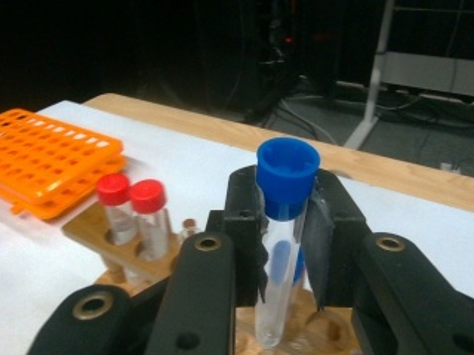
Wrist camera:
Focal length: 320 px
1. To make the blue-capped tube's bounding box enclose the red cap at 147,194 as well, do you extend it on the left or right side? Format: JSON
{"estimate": "left"}
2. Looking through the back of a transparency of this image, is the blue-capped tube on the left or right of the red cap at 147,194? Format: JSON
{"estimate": "left"}
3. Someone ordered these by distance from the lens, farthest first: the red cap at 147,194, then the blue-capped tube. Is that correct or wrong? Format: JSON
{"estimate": "correct"}
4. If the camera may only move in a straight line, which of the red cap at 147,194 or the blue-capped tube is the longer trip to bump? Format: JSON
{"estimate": "the red cap"}
